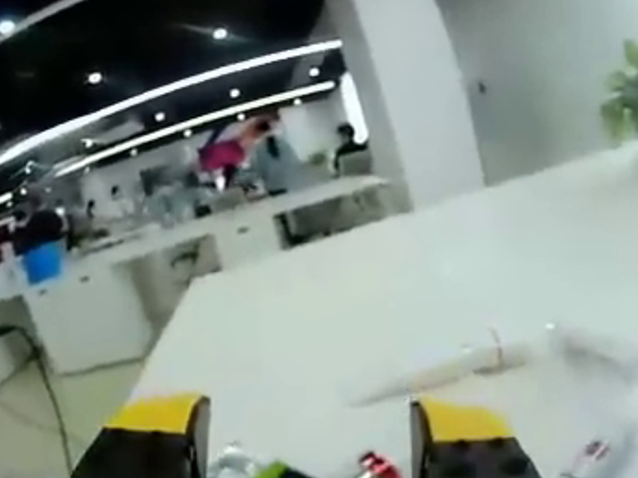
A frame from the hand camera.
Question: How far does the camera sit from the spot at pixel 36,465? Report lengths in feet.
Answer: 4.5 feet

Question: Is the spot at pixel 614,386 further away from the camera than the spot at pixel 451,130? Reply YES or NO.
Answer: NO

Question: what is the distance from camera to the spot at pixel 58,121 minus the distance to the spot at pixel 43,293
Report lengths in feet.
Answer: 6.2 feet

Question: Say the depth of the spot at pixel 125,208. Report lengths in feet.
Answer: 16.2 feet

